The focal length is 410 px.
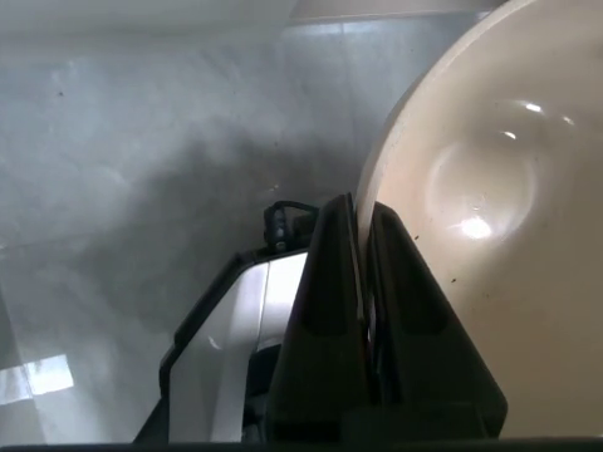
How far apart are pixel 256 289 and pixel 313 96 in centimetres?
35.8

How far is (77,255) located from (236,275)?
322 millimetres

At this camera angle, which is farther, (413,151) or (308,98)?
(308,98)

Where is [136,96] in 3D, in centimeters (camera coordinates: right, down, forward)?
(-23.6, -18.7, 60.3)

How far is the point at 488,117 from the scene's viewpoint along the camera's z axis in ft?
0.541

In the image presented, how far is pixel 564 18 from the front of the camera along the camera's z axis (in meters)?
0.133

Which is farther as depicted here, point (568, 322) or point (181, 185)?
point (181, 185)

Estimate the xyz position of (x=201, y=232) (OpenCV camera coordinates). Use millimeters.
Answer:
(-157, 11, 660)

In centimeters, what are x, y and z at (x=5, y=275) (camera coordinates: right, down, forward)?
(-42.5, 7.2, 61.2)

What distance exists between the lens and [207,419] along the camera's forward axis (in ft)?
1.534

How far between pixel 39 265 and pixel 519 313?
0.652 metres

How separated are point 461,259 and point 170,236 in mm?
543

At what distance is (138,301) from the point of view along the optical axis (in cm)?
66.0

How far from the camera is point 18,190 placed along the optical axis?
594 millimetres

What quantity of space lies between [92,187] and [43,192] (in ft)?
0.209

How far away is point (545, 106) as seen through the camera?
0.164m

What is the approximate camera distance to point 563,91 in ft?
0.519

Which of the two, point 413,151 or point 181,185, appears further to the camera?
point 181,185

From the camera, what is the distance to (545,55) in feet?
0.478

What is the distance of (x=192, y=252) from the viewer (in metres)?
0.664

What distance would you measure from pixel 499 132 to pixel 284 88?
1.707ft
